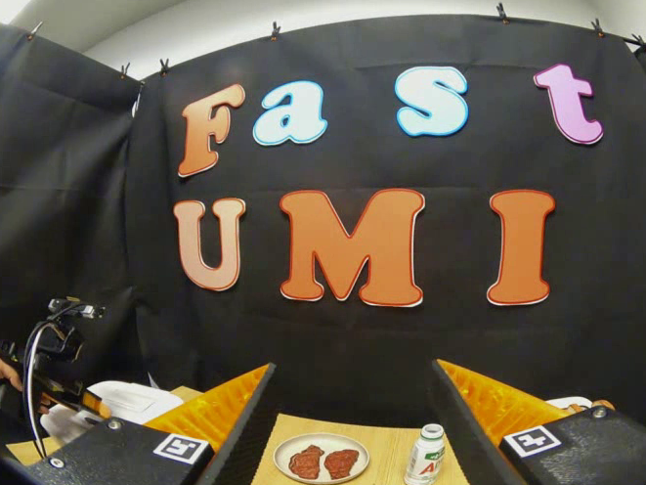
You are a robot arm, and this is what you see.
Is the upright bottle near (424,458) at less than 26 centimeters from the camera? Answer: no
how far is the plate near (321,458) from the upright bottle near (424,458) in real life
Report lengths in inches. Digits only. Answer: 10.2
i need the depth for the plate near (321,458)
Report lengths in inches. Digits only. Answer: 20.6
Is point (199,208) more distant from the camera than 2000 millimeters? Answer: no
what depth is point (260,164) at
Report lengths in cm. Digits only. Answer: 83.4
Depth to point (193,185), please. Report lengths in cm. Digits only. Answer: 91.5
